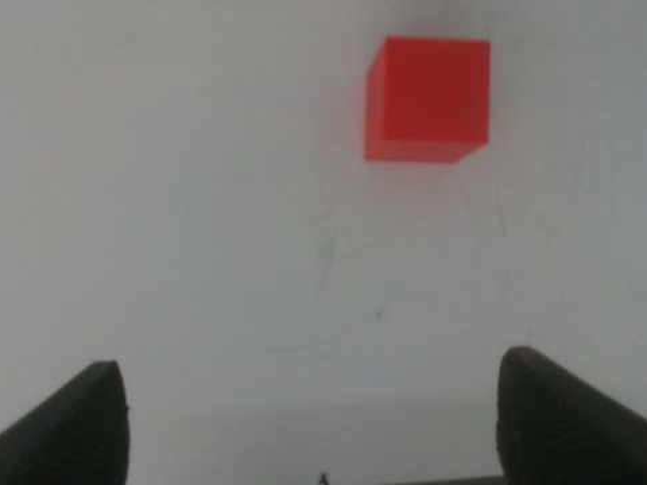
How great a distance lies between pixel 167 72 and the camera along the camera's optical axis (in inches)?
12.53

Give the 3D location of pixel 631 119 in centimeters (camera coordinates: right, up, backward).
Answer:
(16.6, 6.7, -33.6)

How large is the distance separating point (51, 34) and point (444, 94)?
203mm

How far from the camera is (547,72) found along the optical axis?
0.334 meters

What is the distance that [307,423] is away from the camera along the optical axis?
1.041 ft

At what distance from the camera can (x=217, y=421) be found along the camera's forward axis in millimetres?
314

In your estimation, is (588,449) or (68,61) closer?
(588,449)

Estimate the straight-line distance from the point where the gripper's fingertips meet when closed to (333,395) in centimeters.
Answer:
20.7

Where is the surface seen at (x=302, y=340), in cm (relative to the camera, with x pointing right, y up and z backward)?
(-1.1, -5.1, -31.9)

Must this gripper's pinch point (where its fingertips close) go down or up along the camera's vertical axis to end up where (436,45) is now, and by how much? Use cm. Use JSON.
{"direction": "up", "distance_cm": 11.8}

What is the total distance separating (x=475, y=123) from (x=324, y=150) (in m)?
0.082

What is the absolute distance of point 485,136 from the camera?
0.278 m

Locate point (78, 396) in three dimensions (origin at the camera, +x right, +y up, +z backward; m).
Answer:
(-0.039, -0.024, -0.096)

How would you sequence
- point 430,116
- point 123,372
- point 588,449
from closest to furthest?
point 588,449
point 430,116
point 123,372

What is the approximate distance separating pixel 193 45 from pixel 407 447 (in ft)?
0.786

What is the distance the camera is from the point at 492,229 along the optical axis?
32.9cm

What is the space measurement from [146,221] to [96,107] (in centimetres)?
6.5

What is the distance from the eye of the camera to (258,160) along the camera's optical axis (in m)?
0.320

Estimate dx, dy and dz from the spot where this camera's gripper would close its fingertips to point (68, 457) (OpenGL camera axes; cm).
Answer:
(-3.8, -0.2, 3.0)

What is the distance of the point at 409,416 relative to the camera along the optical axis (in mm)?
321

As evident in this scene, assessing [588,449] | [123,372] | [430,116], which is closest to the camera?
[588,449]

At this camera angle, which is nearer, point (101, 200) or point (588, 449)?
point (588, 449)

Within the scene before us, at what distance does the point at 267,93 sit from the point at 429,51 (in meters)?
0.090

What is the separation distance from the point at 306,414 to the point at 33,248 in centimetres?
16.5

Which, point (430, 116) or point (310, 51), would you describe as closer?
point (430, 116)

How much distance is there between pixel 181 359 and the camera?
1.029 ft

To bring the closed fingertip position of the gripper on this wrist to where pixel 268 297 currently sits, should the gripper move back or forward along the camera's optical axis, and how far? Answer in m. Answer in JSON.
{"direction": "forward", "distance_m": 0.200}
